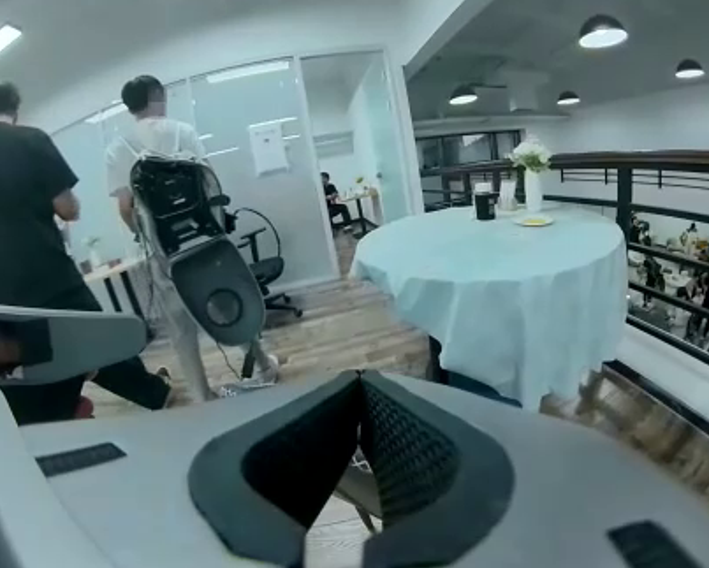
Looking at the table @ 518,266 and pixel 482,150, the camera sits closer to the table @ 518,266.
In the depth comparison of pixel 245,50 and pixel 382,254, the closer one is pixel 382,254.
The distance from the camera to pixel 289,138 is two hundred twenty-six centimetres.
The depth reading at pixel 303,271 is two hundred seventy-five centimetres.
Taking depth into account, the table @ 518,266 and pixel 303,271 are two hundred thirty-six centimetres apart.
